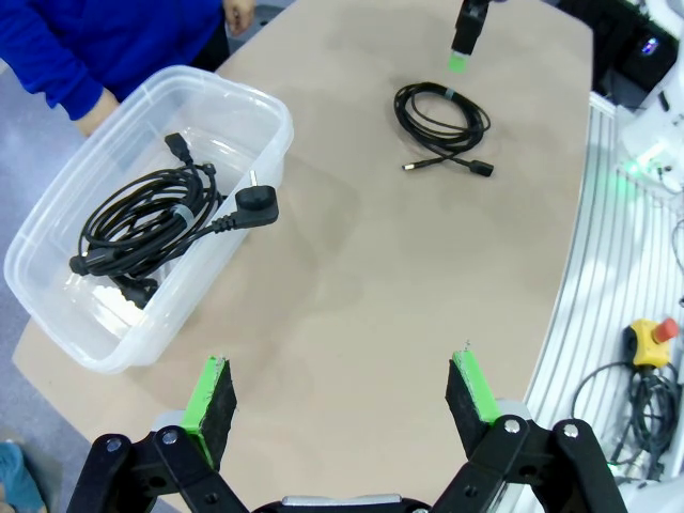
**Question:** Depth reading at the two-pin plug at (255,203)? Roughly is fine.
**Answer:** 13 inches

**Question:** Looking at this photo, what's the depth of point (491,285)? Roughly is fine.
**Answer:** 17 inches

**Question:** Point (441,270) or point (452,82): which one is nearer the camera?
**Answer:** Point (441,270)

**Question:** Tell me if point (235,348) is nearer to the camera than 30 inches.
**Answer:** Yes

